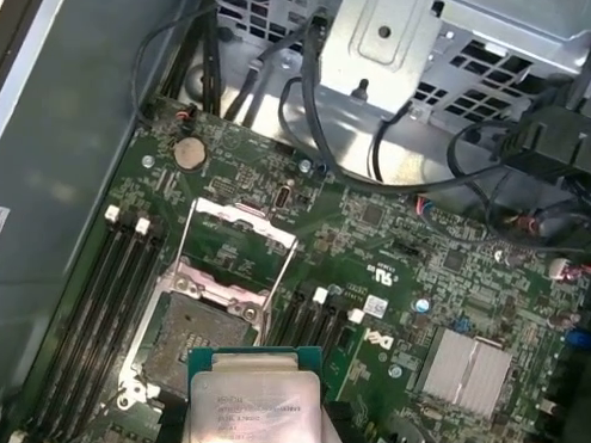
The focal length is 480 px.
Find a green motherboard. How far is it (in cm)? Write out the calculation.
Location: (419, 300)
Edges: (110, 187), (544, 389)
Size in the image = sqrt((544 - 110)**2 + (389 - 187)**2) = 479 px
True size ~ 30.0 cm
Distance from the camera = focal length * true size / size in the image = 480 * 30.0 / 479 = 30.1 cm
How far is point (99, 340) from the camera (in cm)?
29.5
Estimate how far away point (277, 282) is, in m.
0.30
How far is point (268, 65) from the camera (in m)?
0.32
